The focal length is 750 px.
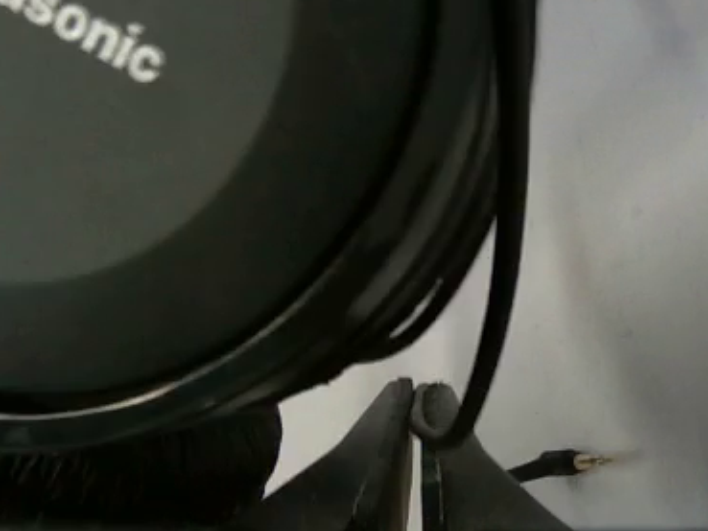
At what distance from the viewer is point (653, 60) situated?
0.807 ft

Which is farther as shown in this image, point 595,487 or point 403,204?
point 595,487

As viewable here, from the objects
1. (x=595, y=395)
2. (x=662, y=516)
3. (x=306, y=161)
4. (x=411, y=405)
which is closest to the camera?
(x=306, y=161)

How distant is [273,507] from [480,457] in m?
0.03

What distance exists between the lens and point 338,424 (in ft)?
1.00

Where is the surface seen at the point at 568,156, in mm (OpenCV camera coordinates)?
(76, -39, 261)

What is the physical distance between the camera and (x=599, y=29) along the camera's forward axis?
0.901 ft

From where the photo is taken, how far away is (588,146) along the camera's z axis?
25.5 centimetres

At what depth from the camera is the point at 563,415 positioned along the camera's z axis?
0.22 m

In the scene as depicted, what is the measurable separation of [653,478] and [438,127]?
162mm

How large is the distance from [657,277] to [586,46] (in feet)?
0.36

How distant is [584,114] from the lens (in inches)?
10.37

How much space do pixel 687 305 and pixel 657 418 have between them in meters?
0.03

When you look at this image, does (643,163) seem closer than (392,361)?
Yes

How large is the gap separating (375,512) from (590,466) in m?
0.14

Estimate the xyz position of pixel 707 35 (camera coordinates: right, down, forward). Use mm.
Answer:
(113, -74, 232)

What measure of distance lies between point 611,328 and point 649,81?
8.8cm

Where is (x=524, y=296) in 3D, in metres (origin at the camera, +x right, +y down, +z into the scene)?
(0.058, 0.010, 0.251)

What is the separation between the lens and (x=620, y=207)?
231mm

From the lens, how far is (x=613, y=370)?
0.21m

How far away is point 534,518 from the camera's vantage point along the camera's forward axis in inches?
3.03

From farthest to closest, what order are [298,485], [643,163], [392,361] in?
[392,361], [643,163], [298,485]

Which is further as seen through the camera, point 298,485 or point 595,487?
point 595,487
